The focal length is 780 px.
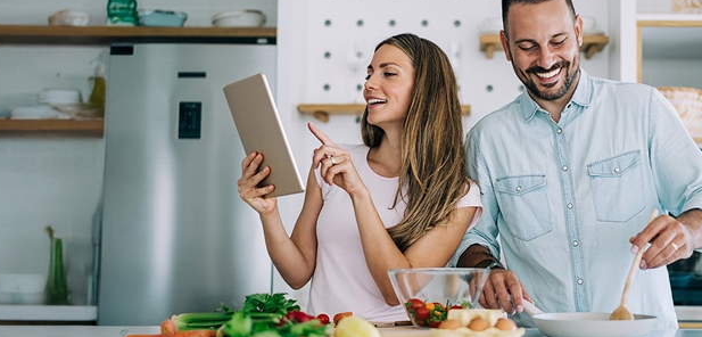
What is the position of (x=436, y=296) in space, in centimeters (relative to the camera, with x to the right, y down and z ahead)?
(15, 23, 138)

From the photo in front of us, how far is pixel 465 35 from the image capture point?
11.7 feet

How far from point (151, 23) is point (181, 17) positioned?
14 centimetres

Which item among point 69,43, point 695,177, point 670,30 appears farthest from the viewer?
point 69,43

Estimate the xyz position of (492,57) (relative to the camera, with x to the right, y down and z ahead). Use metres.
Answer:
(0.63, -0.50, 3.50)

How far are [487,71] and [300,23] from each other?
0.87m

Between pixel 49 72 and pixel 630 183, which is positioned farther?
pixel 49 72

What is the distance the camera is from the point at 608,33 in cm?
348

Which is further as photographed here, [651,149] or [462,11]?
[462,11]

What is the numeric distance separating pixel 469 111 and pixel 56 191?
2165 millimetres

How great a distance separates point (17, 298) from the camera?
3496 millimetres

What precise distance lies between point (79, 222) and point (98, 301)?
30.1 inches

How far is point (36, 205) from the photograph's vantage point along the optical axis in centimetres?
398

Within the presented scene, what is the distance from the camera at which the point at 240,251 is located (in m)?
3.27

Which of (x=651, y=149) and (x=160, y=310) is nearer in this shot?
(x=651, y=149)

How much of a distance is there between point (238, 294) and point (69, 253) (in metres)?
1.16

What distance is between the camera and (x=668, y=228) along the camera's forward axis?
146cm

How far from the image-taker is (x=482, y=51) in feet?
11.5

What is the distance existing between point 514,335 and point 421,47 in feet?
3.25

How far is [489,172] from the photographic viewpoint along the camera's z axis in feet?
6.71

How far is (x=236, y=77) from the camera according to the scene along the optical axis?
3.35 m

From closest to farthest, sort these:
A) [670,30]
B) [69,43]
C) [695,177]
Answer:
[695,177] → [670,30] → [69,43]

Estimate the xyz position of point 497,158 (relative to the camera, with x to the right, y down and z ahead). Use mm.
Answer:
(386, -25, 2049)
